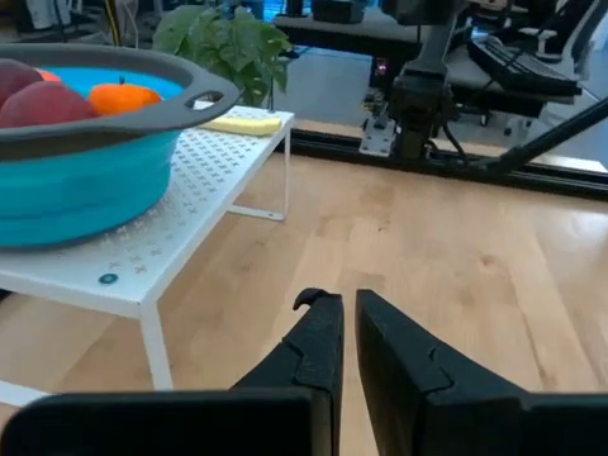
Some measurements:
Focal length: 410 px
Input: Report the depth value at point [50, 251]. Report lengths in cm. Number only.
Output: 22.8
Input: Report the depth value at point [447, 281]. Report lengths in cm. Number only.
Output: 44.3
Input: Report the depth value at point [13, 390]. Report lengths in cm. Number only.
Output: 30.4
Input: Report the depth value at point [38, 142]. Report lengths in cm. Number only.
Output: 16.9
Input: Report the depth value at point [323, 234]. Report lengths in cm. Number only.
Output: 50.8
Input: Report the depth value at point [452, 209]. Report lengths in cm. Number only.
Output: 57.9
